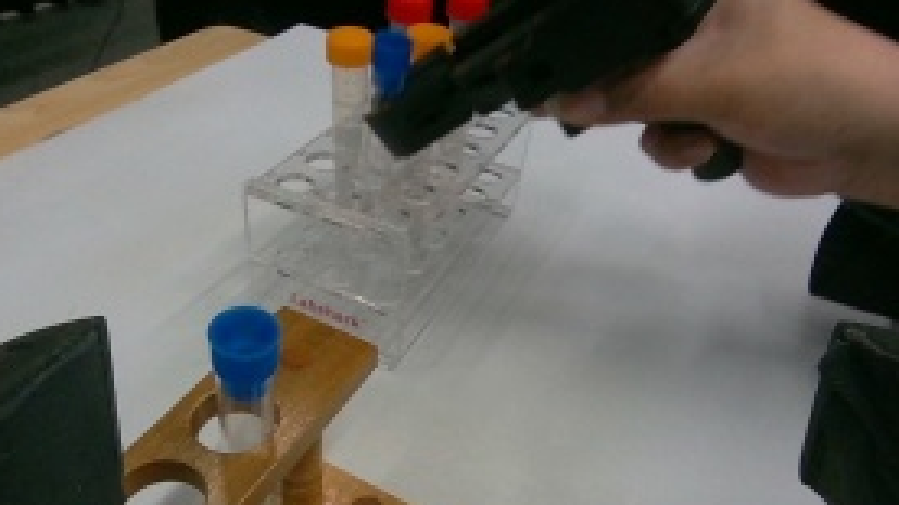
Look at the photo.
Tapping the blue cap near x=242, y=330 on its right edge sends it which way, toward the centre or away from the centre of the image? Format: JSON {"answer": "away from the centre"}
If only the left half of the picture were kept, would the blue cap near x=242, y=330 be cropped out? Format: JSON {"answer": "no"}
